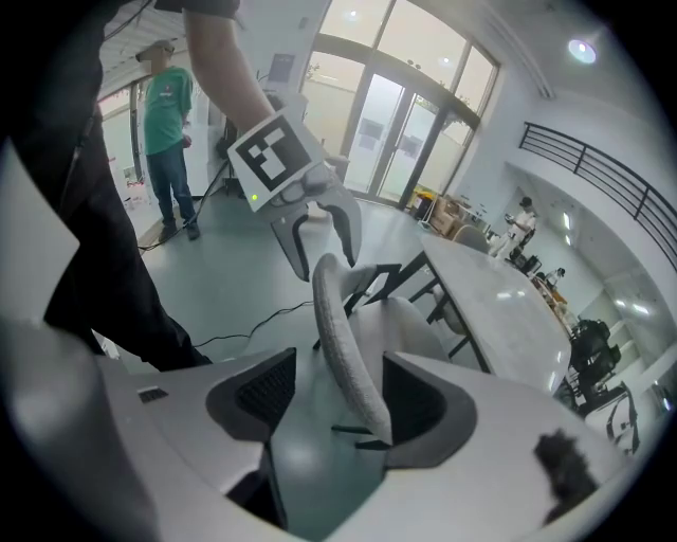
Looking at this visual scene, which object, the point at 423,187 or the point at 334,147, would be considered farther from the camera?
the point at 423,187

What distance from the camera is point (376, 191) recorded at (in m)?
3.07

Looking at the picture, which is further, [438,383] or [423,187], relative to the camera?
[423,187]

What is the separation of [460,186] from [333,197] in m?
4.10

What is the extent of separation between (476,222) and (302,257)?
4446 millimetres

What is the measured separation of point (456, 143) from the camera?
234.6cm

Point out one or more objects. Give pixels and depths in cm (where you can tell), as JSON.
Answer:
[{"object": "table", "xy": [497, 301]}, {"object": "backrest", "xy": [342, 328], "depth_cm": 13.5}]

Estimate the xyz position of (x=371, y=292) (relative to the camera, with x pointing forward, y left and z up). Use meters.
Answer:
(1.288, -0.252, -0.172)

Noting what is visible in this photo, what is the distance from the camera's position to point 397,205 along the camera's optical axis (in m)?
3.37

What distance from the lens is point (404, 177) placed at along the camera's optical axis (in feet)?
9.54

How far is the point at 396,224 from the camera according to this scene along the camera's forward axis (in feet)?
8.70

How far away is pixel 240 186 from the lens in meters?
2.22

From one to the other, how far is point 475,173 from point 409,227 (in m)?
2.11

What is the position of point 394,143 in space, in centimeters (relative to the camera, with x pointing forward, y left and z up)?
(239.3, -97.8, 238.4)

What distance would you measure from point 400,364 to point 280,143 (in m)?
0.19

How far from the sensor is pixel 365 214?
259.0 centimetres

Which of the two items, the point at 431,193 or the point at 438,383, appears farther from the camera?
the point at 431,193

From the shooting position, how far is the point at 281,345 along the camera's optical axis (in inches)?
33.17
